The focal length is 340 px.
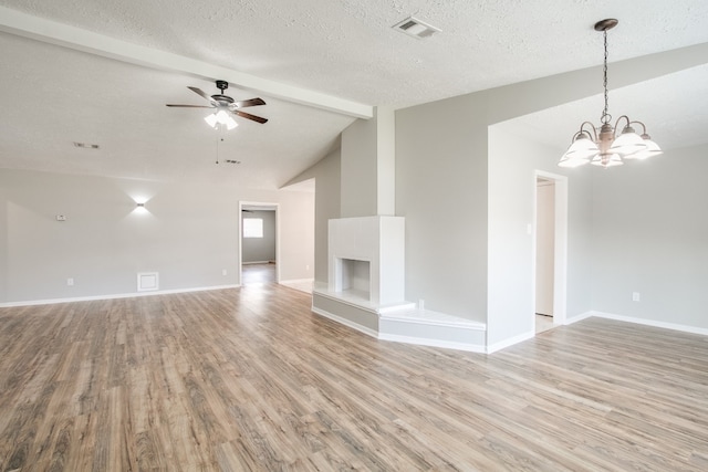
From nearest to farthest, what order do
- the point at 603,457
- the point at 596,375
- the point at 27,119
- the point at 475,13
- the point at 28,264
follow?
the point at 603,457 → the point at 475,13 → the point at 596,375 → the point at 27,119 → the point at 28,264

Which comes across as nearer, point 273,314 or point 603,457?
point 603,457

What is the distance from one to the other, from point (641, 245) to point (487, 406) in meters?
3.99

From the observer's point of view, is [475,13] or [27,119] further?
[27,119]

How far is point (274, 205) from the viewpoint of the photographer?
28.3 ft

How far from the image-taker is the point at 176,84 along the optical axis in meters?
3.78

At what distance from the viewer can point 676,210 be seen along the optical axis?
4.51 meters

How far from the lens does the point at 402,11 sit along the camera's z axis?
239cm

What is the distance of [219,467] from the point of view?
6.27 feet

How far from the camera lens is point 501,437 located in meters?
2.20

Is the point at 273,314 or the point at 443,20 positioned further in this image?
the point at 273,314

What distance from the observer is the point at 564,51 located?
276 cm

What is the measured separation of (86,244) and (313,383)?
6088mm

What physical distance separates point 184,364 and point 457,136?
3894 millimetres

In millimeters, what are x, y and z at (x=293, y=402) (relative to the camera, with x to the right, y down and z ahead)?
(-474, 1313, 2635)

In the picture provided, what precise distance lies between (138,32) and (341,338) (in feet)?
12.2

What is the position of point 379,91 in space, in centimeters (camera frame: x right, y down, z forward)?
(31, -172, 399)

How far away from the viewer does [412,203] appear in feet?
14.8

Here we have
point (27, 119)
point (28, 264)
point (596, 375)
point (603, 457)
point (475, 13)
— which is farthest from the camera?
point (28, 264)

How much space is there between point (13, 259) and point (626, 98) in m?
9.15

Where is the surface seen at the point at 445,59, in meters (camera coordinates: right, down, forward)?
(0.83, -1.62, 3.06)

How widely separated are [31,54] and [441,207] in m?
4.44

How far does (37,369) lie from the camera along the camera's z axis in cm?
324
